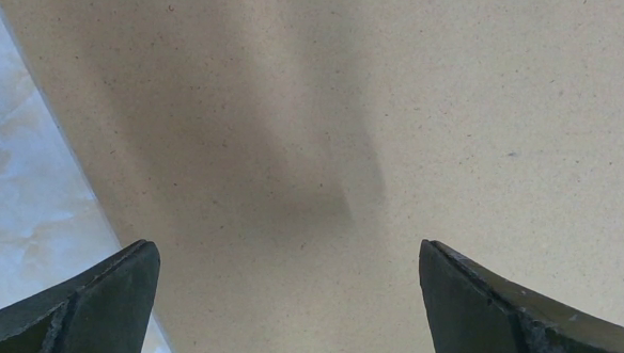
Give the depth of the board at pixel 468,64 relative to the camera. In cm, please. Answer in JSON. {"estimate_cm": 16.9}
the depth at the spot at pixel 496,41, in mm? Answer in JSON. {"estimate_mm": 168}
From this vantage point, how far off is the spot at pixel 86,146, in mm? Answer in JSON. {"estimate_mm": 151}
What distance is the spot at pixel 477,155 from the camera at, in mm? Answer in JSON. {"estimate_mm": 182}
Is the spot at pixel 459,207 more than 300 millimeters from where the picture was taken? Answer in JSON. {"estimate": false}
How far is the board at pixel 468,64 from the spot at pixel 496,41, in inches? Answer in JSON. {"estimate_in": 0.5}
